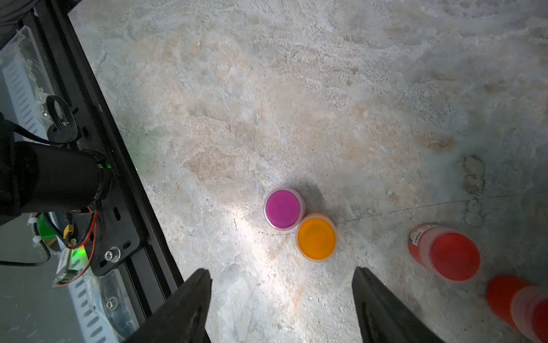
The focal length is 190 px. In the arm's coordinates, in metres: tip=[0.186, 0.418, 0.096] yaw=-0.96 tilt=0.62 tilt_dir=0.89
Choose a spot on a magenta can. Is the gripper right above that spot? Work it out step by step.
Magenta can: at (284, 209)
Going straight down, the gripper lands at: (297, 239)
Offset right in the picture ≈ -0.008 m
Offset up in the picture ≈ 0.029 m
Picture right, in the arm's axes = (cos(yaw), sin(yaw)) = (cos(-0.96), sin(-0.96)) = (0.574, -0.819)
Picture up, in the arm's axes = (-sin(yaw), cos(yaw)) = (0.819, 0.574)
Move = offset right × picture right + offset up × picture up = -0.008 × (0.574, -0.819) + 0.029 × (0.819, 0.574) = (0.019, 0.023) m
Goal = tip + move = (0.186, 0.418) + (0.019, 0.023) = (0.205, 0.441) m
Distance to move = √(0.019² + 0.023²) = 0.030 m
Lined up (within 0.02 m)? 0.030 ≥ 0.02, so no
